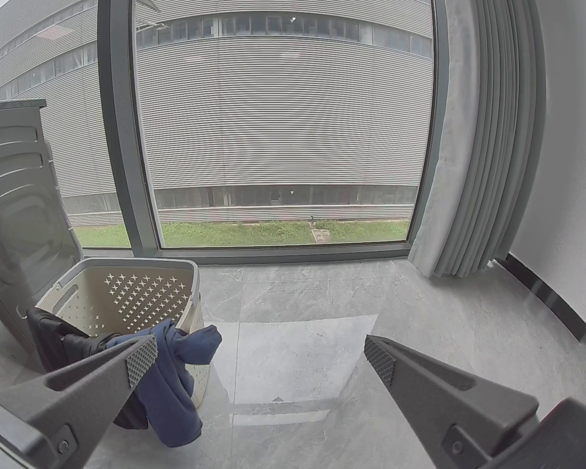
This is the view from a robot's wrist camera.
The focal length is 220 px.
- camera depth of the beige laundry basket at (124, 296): 0.534 meters
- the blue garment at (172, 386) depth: 0.300 meters
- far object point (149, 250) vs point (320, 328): point (149, 250)
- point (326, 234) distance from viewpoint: 1.208 meters
